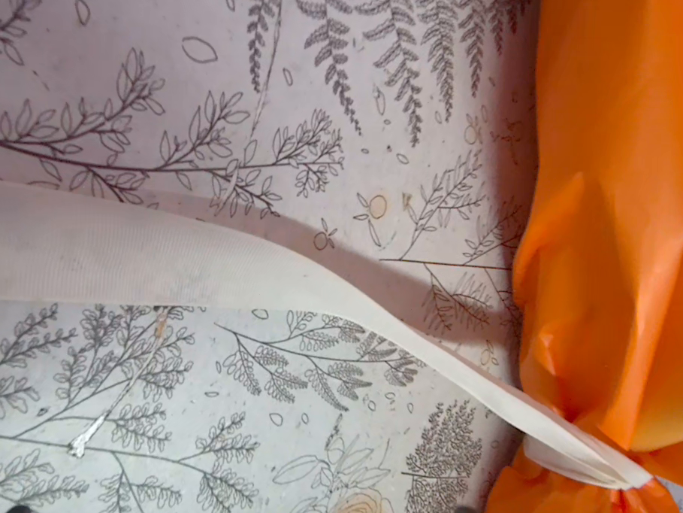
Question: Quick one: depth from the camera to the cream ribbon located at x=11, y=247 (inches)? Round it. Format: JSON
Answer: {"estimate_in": 4}

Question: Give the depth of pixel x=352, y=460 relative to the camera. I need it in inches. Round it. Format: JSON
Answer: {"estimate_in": 8}

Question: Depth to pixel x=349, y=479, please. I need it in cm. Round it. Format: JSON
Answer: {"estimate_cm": 20}

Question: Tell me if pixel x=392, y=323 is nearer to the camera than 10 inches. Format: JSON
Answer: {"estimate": true}

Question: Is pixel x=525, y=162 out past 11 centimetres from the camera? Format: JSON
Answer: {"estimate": true}

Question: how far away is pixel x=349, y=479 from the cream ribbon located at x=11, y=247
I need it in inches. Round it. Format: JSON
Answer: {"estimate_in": 6}

